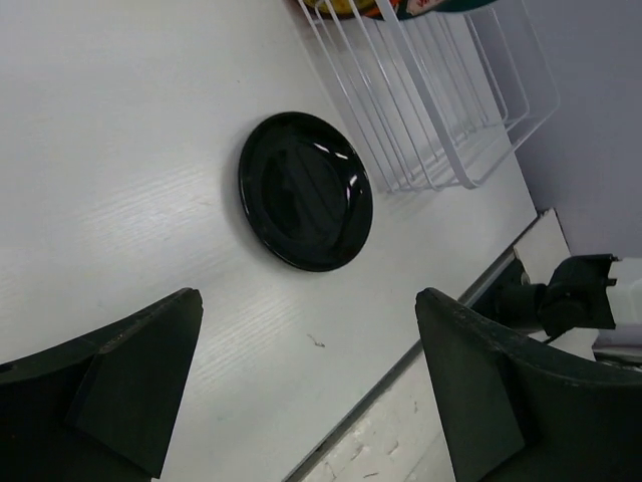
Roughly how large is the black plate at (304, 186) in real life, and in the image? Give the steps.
Real size ≈ 14.7 cm
Edge pixels: (268, 119), (342, 265)
Size in the image = √((342 − 268)² + (265 − 119)²) = 164 px
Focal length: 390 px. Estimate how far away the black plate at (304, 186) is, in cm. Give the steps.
Depth = focal length × real size / size in the image = 390 × 14.7 / 164 = 35.0 cm
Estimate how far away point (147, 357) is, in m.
0.103
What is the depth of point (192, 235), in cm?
29.8
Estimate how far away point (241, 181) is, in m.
0.319
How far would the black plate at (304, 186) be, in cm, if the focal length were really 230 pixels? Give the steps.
Depth = focal length × real size / size in the image = 230 × 14.7 / 164 = 20.6 cm
